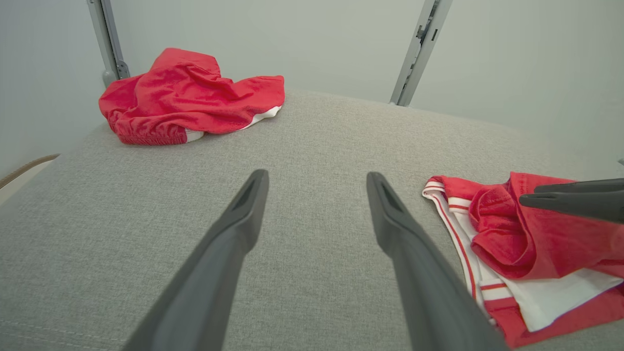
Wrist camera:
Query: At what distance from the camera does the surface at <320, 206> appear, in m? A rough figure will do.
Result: 0.26
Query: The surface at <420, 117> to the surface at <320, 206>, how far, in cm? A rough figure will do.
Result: 34
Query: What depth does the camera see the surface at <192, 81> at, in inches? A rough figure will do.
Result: 14
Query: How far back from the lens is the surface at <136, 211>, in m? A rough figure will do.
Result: 0.23
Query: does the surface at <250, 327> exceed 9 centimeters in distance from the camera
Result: Yes
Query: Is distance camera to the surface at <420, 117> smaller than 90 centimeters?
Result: Yes
